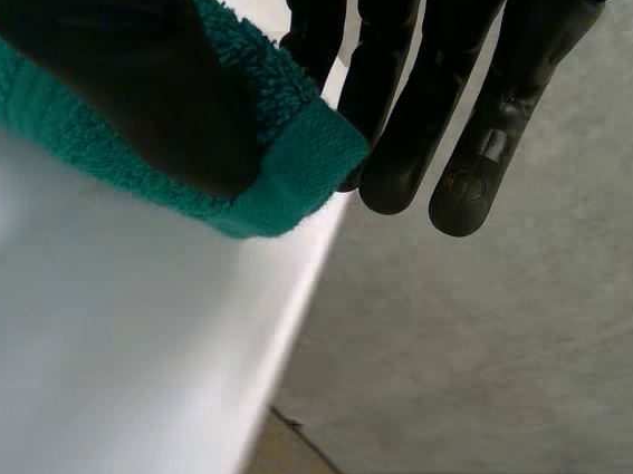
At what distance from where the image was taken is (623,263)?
26.02 inches

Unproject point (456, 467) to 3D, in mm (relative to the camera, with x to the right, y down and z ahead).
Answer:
(332, 549, 1048)

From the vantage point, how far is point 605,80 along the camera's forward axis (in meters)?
0.535

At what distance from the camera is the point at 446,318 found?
805 mm

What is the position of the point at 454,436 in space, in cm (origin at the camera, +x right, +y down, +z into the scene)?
(30.9, 44.6, 98.4)

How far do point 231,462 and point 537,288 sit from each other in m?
0.663

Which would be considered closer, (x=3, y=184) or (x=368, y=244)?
(x=3, y=184)

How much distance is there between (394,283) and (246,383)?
60.0cm

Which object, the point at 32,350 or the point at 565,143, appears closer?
the point at 32,350

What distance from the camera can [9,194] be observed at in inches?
6.62

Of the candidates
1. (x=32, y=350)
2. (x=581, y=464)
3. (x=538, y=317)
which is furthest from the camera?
(x=581, y=464)

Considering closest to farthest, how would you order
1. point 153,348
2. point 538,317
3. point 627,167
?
1. point 153,348
2. point 627,167
3. point 538,317

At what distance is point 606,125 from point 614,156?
4.8cm

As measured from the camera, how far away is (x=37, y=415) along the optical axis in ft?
0.477

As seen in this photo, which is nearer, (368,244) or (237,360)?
(237,360)

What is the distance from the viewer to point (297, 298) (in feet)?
0.872

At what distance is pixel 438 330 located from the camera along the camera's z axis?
82.7cm

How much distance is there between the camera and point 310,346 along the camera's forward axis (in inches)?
36.98

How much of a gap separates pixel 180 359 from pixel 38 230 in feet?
0.254

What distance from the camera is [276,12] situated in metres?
0.493

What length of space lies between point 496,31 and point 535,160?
7.33 inches

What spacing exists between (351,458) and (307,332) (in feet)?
1.462

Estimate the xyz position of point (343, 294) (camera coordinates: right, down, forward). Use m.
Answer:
(0.051, 0.109, 0.836)
